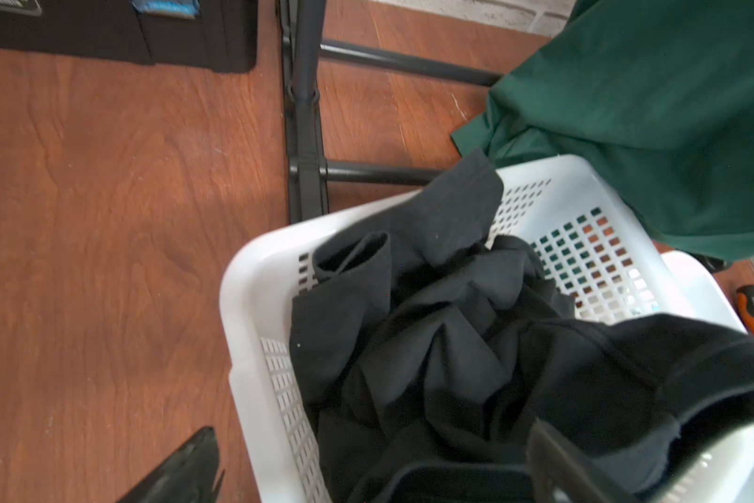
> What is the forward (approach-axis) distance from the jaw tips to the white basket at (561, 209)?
245 millimeters
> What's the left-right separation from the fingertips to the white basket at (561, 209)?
190 millimeters to the right
